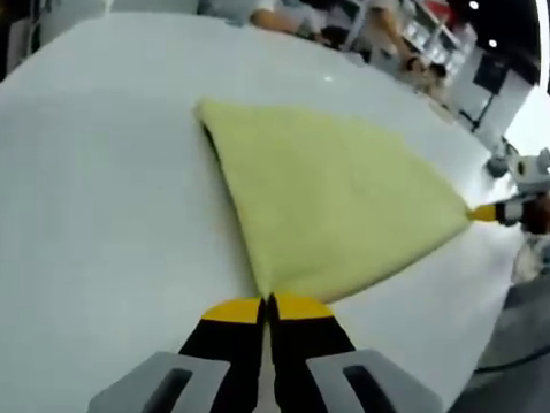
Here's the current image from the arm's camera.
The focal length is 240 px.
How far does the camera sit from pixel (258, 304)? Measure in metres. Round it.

Depth: 0.10 m.

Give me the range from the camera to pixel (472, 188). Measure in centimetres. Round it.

The depth is 44 cm.

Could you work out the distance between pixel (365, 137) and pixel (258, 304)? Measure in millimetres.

They're about 296 mm apart.

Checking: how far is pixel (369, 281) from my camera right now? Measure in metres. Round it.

It's 0.16 m away.

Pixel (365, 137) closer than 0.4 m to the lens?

yep

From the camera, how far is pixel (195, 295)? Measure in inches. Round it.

Roughly 5 in.

